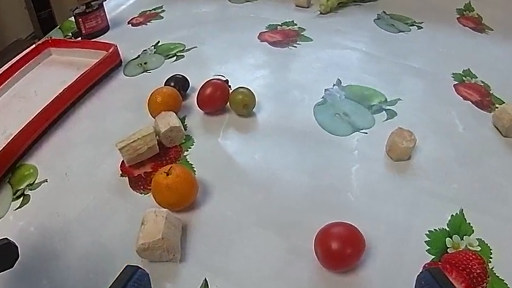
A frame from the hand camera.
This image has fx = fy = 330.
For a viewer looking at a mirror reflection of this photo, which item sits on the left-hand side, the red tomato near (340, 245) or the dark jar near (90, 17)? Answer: the red tomato
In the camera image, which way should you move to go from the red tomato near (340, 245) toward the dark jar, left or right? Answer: left
